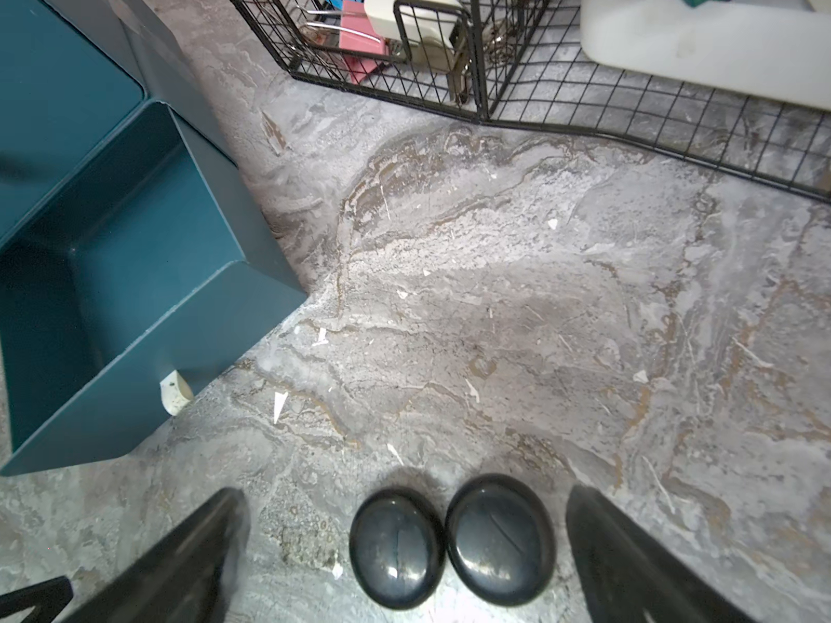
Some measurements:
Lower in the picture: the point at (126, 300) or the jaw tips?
The jaw tips
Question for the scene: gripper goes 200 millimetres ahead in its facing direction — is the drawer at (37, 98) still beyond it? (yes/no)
No
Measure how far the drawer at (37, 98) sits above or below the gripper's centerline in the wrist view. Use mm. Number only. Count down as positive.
-99
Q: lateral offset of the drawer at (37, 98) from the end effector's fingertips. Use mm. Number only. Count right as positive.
-208
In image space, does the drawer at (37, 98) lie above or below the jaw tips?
Above
